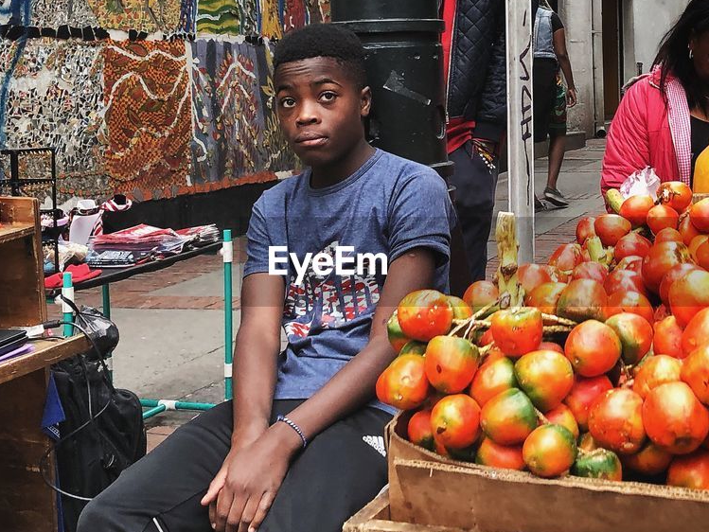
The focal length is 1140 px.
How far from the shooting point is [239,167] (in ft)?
32.2

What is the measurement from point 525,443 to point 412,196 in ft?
3.90

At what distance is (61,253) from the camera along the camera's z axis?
423cm

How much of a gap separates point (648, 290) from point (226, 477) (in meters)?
1.01

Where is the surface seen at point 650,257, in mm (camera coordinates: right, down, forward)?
(578, -16, 2198)

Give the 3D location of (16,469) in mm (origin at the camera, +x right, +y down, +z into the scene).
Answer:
(-973, 588, 3358)

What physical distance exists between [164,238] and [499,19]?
1.47m

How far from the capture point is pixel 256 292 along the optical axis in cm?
294

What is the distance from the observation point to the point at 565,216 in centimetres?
1002

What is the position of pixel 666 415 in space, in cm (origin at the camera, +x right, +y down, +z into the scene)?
(47, 23, 171)

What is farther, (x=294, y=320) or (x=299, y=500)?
(x=294, y=320)

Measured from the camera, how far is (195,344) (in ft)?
20.6

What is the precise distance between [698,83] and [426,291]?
2327 mm

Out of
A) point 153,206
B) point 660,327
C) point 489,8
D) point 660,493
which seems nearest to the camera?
point 660,493

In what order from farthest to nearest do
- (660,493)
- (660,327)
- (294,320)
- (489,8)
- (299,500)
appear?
(489,8) > (294,320) > (299,500) > (660,327) > (660,493)

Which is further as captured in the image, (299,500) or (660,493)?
(299,500)

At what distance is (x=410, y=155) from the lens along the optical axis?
10.3 ft

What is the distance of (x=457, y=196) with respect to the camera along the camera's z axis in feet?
13.8

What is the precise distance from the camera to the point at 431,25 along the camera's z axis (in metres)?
3.09

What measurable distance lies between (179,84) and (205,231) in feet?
15.3

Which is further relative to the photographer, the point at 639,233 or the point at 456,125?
the point at 456,125

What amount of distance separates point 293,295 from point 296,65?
0.59 meters

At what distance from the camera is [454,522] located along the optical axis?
5.94 feet
